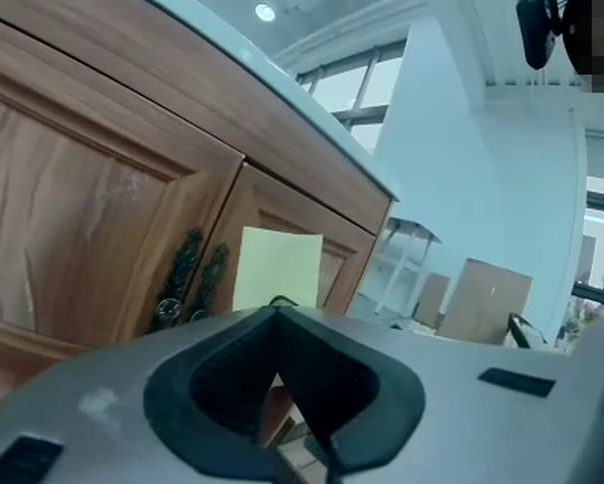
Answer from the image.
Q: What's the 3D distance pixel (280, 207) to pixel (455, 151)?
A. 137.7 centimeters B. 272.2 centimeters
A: B
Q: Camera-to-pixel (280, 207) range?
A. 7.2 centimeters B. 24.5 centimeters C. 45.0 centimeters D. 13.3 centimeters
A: B
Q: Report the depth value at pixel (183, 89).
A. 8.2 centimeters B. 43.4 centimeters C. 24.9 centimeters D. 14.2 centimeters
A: D
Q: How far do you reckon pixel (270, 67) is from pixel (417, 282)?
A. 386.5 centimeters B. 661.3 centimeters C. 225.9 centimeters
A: C
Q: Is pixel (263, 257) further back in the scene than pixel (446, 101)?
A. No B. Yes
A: A
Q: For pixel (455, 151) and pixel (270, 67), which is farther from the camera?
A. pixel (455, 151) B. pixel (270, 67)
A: A
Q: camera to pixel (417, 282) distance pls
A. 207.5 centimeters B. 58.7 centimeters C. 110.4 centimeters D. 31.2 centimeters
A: A
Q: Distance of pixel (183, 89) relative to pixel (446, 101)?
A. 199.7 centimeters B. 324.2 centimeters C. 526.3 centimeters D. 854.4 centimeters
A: B
